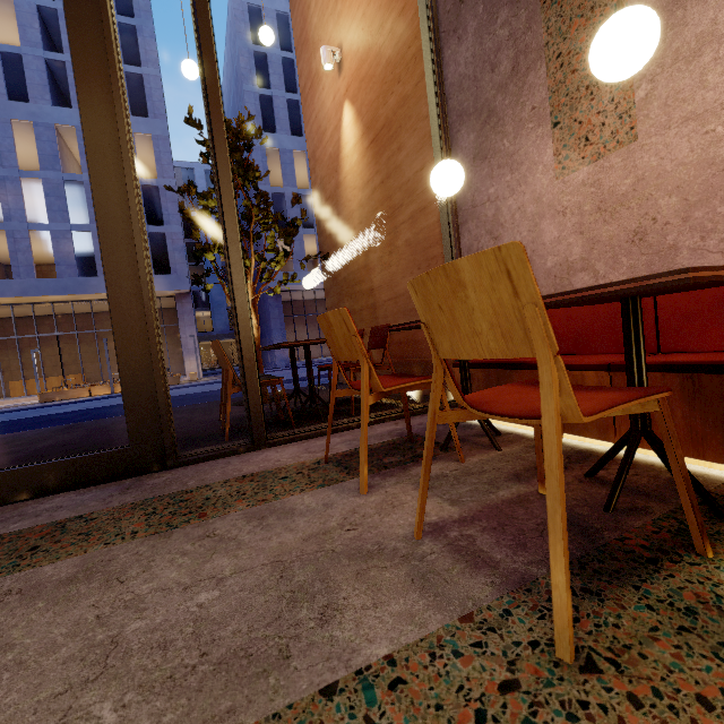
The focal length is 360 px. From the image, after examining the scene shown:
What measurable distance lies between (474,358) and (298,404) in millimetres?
3880

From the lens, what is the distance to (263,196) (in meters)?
4.86

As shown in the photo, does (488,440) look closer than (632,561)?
No

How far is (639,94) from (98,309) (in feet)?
110

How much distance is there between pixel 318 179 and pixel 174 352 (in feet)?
94.3

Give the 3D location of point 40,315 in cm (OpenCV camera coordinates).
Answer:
(-2402, -350, 2702)

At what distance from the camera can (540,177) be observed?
8.30ft

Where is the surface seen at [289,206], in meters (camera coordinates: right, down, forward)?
(-5.40, -11.52, 26.81)

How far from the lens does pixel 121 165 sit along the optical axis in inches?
90.9

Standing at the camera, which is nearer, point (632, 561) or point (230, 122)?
point (632, 561)

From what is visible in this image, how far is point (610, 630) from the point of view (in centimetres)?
78

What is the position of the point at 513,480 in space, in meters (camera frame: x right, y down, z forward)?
(0.67, 0.52, 1.60)

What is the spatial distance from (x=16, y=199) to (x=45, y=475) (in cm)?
2742

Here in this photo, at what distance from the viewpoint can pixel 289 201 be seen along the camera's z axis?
26.8 metres

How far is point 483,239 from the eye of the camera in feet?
10.1

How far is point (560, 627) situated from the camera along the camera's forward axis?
0.73 meters

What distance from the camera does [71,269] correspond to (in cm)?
2158

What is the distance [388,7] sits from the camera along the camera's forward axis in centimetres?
391

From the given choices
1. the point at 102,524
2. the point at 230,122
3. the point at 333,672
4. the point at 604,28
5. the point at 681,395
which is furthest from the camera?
the point at 230,122

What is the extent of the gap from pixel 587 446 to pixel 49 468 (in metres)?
3.08

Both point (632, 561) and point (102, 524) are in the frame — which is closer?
point (632, 561)

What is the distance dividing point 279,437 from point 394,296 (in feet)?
8.36

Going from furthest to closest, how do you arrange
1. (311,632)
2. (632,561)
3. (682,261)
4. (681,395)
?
(682,261), (681,395), (632,561), (311,632)
